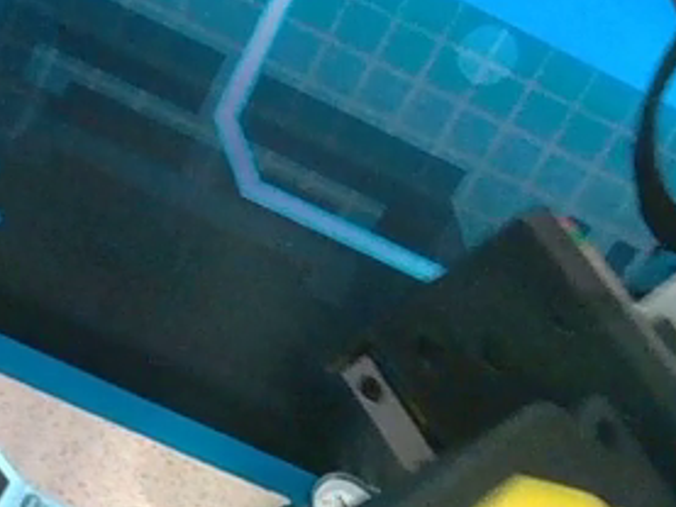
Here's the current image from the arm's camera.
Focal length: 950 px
The distance from the camera to point (x=547, y=332) comes out to 0.159 meters.
The z-distance from the camera to point (x=494, y=379) is 0.169 meters.
The direct distance between point (x=547, y=332) and point (x=513, y=152) works out to 0.598 meters.
